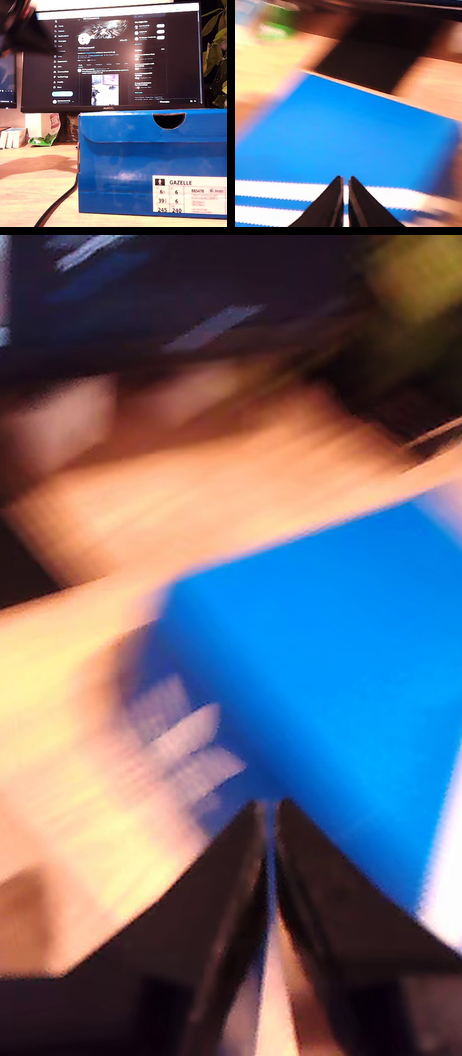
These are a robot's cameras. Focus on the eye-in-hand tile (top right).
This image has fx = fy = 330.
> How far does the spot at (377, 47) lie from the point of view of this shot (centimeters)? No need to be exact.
54
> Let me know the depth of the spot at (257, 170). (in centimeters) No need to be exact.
29
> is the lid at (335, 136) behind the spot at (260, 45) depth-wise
nope
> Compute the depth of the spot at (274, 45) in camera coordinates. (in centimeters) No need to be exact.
65
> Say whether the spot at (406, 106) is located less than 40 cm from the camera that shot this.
yep
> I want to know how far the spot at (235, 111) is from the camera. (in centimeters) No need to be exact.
55
